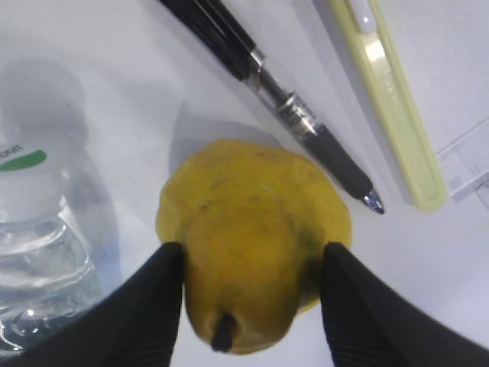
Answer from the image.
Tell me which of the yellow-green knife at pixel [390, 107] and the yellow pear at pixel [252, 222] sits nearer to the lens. The yellow pear is nearer.
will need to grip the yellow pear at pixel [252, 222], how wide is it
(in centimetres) About 6.5 centimetres, judging by the image.
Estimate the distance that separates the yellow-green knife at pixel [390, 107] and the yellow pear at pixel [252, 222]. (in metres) approx 0.081 metres
